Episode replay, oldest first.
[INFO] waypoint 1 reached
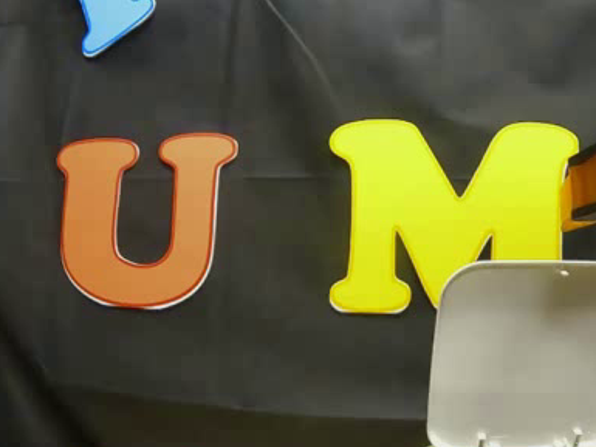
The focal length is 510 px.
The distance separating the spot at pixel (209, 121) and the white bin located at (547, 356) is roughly 54.7 cm.
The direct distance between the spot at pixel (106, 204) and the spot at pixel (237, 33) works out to 34.0 cm.
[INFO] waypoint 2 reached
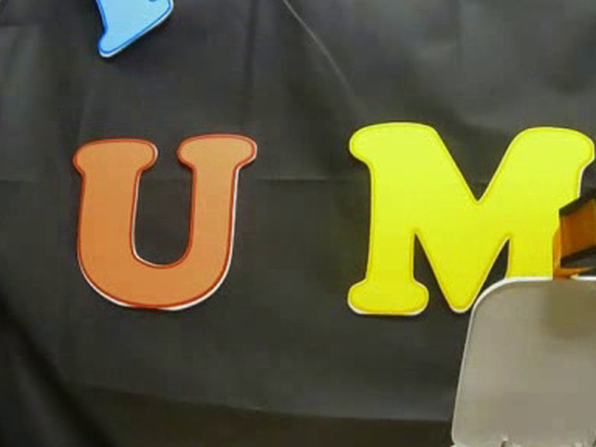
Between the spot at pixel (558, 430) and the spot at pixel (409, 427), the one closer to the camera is the spot at pixel (558, 430).
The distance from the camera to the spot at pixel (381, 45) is 65.7 cm.
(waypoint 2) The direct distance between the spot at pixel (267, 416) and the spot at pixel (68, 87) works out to 65.5 cm.
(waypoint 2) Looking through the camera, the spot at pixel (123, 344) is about 69.1 cm away.
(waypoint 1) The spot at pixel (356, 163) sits 65.1 cm from the camera.
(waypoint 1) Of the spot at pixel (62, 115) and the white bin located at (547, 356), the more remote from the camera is the spot at pixel (62, 115).
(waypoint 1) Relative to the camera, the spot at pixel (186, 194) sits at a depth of 67.8 cm.
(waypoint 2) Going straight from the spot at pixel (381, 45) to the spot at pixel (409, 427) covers 62.4 cm.
